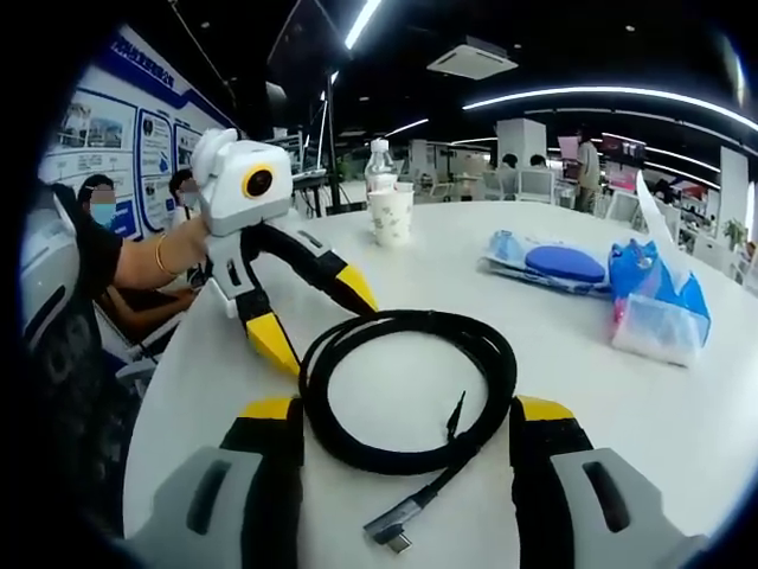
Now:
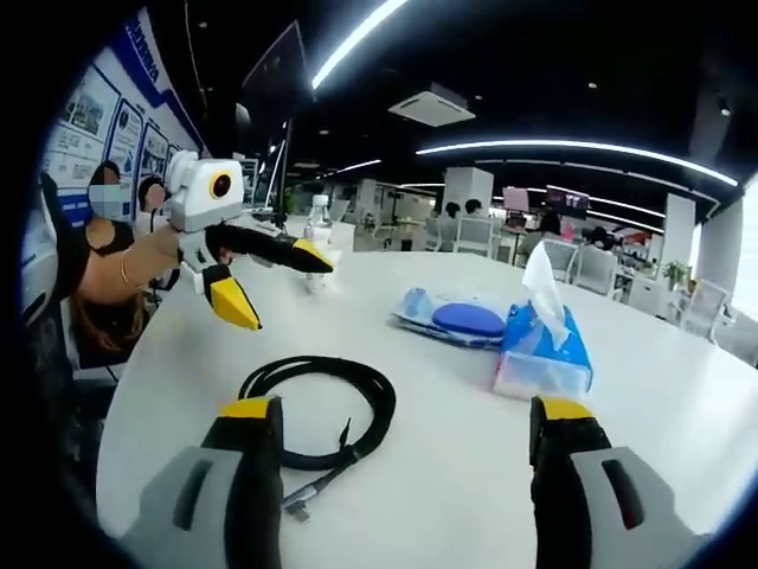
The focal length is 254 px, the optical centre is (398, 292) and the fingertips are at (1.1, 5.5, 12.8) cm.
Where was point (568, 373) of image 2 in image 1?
[686, 322]
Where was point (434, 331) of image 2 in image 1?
[532, 275]
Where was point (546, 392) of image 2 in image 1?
[664, 345]
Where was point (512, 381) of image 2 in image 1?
[633, 330]
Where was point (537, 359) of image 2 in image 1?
[659, 304]
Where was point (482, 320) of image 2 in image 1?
[580, 264]
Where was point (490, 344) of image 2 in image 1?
[595, 290]
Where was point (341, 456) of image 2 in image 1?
[453, 451]
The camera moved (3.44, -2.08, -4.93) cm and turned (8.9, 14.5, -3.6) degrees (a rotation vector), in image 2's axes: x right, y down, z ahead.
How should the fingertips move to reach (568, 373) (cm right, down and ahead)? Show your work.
Match in image 1: (686, 322)
Lens distortion: too large to triangulate
Estimated depth ~ 19.1 cm
Right of the camera ~ 16.1 cm
Down from the camera ~ 7.6 cm
Offset = (right, down, depth) - fingertips = (16.1, 7.6, 19.1) - (1.1, 5.5, 12.8) = (15.0, 2.1, 6.3) cm
Is that point where the fingertips would close? no
